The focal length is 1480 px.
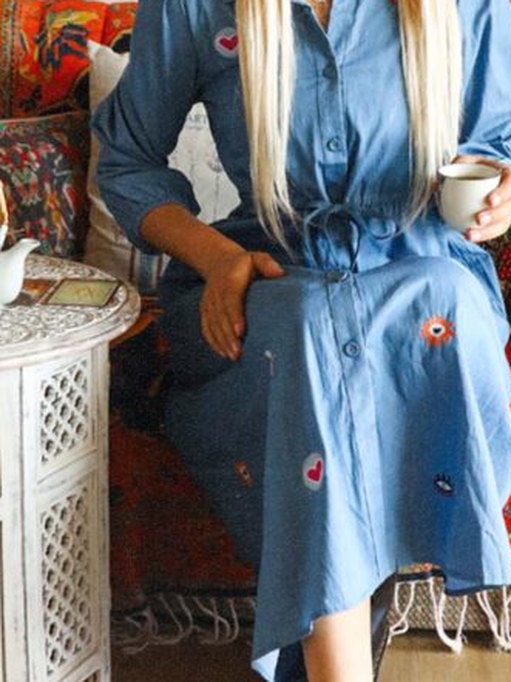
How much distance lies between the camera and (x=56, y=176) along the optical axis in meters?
2.42

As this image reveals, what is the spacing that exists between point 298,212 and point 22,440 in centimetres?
46

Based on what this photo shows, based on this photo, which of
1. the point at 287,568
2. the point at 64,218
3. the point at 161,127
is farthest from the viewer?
the point at 64,218

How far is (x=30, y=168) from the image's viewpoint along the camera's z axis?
240 cm

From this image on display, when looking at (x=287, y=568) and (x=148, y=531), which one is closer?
(x=287, y=568)

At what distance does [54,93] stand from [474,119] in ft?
3.06

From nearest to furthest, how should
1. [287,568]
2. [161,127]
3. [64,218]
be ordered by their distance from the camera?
[287,568]
[161,127]
[64,218]

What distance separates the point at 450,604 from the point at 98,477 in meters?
0.60

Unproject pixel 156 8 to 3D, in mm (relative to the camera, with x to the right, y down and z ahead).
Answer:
(-128, -430, 1903)

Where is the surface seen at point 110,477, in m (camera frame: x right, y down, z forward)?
(-0.20, 0.19, 2.07)

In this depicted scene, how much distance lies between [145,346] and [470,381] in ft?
2.01

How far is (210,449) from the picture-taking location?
1.91 meters

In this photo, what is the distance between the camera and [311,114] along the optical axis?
1.84 meters

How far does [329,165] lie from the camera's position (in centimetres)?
185

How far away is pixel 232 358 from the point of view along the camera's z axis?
1.79 meters

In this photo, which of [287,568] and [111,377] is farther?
[111,377]

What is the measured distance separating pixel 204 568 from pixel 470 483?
58 cm

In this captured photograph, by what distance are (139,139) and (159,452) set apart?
44cm

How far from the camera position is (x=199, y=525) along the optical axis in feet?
6.91

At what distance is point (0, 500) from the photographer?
1.69 m

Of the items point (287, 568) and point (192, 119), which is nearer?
point (287, 568)

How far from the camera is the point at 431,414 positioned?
1.68 metres

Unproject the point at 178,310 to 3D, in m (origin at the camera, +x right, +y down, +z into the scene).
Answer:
(-0.10, -0.04, 1.95)
